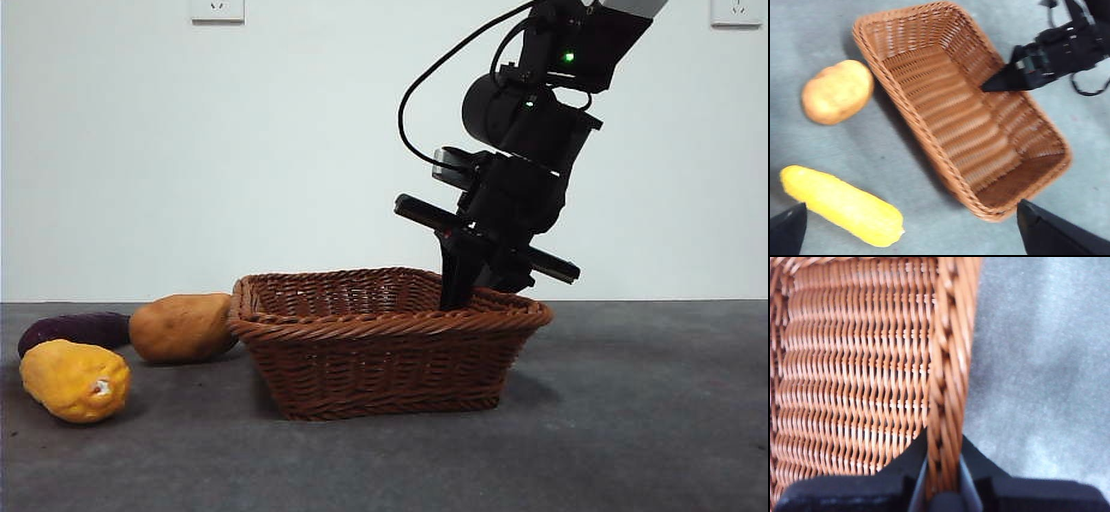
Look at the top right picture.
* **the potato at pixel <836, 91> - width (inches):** 2.4
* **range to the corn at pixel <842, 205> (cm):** 30.7
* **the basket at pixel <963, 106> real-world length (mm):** 306
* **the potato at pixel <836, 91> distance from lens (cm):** 34.7
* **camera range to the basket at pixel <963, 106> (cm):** 47.3
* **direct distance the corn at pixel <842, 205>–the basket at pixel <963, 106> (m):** 0.251
